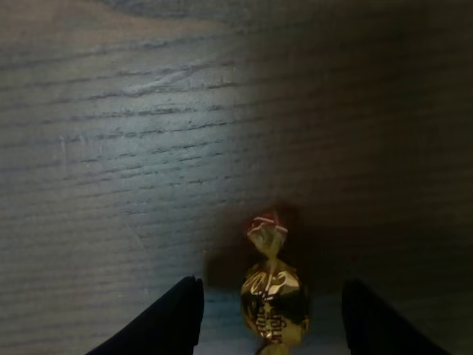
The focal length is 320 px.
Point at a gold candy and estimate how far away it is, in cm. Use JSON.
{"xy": [274, 295], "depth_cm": 9.0}
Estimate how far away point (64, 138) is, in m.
0.095
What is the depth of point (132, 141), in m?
0.095
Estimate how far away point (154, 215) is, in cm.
9.9
